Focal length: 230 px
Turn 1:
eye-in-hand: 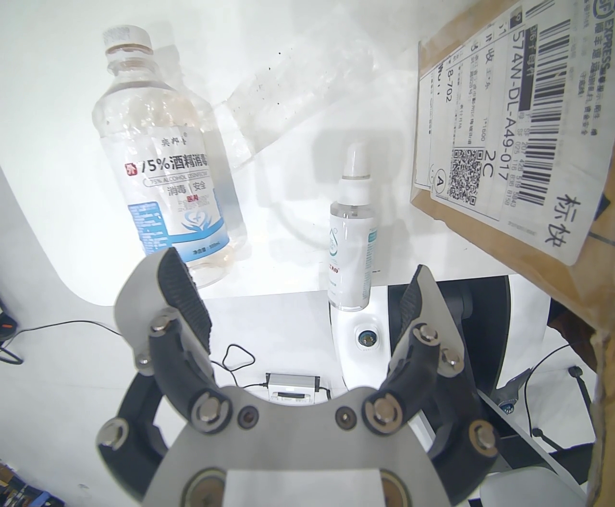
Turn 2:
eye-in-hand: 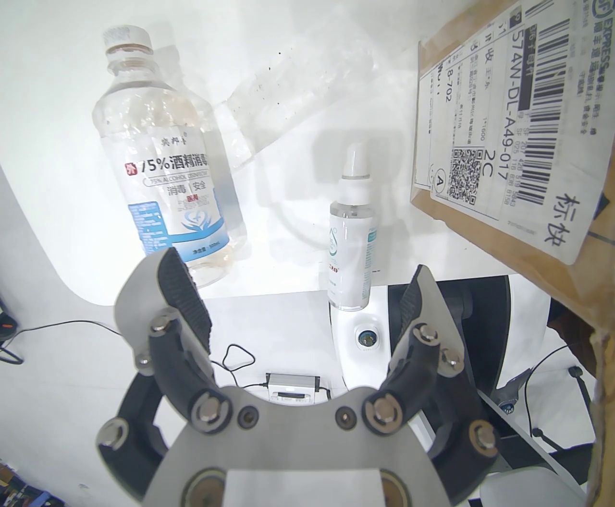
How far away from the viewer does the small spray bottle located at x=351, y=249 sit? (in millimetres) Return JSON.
{"value_mm": 183}
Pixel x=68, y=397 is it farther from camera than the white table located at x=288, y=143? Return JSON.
{"value": true}
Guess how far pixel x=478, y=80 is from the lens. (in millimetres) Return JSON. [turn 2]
{"value_mm": 95}
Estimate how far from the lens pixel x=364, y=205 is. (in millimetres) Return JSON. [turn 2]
{"value_mm": 173}
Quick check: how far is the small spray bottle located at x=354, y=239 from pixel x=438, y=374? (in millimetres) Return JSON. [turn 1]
{"value_mm": 116}
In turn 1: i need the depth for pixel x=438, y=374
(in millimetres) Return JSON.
{"value_mm": 75}
